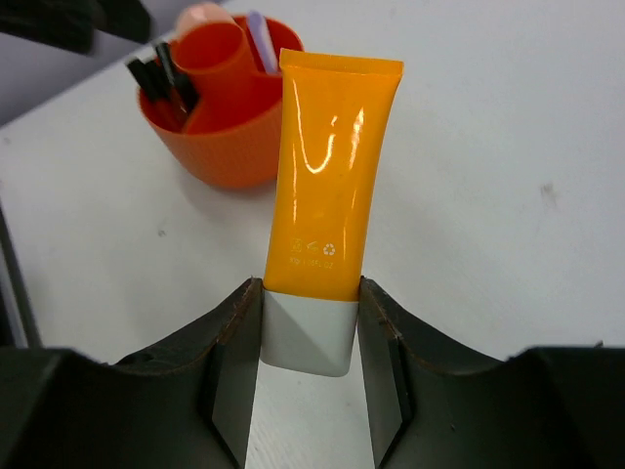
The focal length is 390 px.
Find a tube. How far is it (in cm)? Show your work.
Position in the image: (337, 98)
Endpoints: (309, 372), (342, 56)
Apparent size = √((342 − 309)² + (372 − 56)²) = 318 px
Actual size ≈ 11.5 cm
Distance = focal length × actual size ÷ apparent size = 390 × 11.5 ÷ 318 = 14.1 cm
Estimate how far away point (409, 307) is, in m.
0.303
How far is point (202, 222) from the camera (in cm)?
37.0
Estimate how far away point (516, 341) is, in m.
0.280
